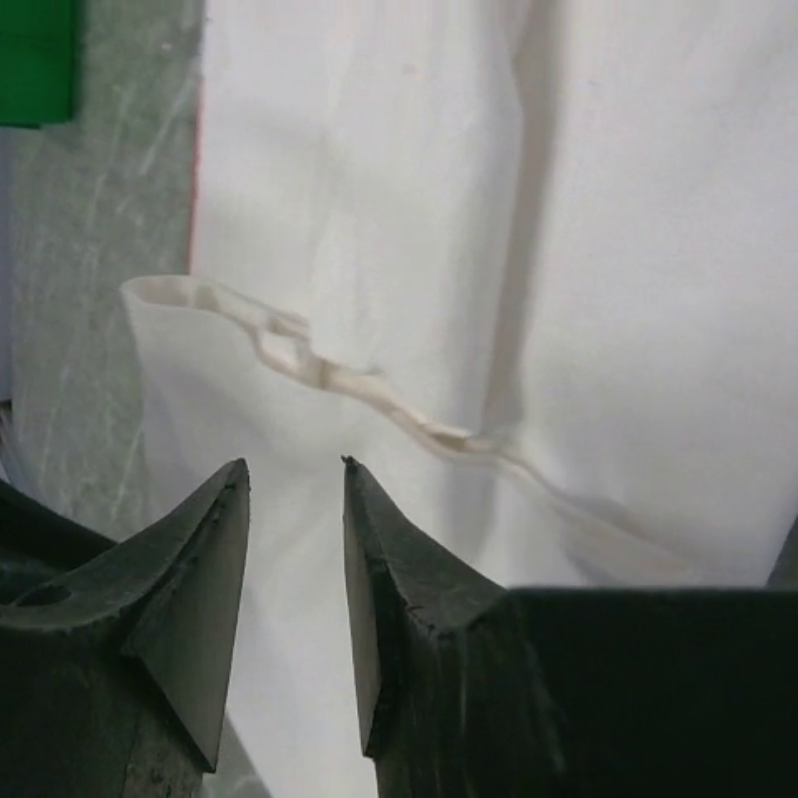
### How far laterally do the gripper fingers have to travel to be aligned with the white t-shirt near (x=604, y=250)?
right 7.2 cm

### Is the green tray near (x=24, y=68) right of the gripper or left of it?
left

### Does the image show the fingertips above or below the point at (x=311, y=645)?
above

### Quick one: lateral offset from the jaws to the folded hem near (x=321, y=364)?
right 0.6 cm

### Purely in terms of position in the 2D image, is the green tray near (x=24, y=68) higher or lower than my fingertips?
higher

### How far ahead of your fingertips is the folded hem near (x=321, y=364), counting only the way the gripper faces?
8.5 cm

